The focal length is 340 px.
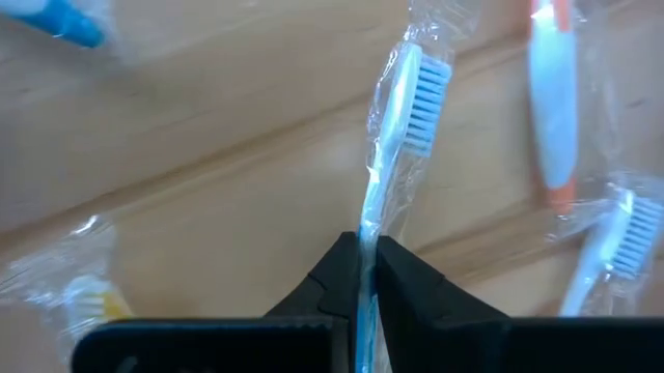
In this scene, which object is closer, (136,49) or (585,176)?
(136,49)

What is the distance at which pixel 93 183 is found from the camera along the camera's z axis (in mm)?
94

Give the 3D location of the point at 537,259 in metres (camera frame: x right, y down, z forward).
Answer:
(0.074, 0.026, 0.122)

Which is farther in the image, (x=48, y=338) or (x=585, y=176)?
(x=585, y=176)

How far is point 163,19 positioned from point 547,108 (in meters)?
0.120

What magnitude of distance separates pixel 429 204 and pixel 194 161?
74 mm

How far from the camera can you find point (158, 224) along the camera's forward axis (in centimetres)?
9.9

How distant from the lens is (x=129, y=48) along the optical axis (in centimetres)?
9.1

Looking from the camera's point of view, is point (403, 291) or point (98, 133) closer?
point (403, 291)

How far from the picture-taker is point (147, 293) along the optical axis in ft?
0.331

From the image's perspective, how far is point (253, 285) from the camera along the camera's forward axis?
106 mm

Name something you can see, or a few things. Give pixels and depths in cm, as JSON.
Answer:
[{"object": "blue-and-white toothbrush", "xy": [399, 114], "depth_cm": 10.3}]

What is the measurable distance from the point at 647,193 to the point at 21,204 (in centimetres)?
20.6

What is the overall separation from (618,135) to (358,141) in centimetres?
9.8

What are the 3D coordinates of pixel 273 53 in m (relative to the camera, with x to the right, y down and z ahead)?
(-0.018, -0.040, 0.098)

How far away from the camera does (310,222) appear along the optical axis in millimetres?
107

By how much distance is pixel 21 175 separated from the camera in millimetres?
90

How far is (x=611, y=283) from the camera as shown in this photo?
0.125 m
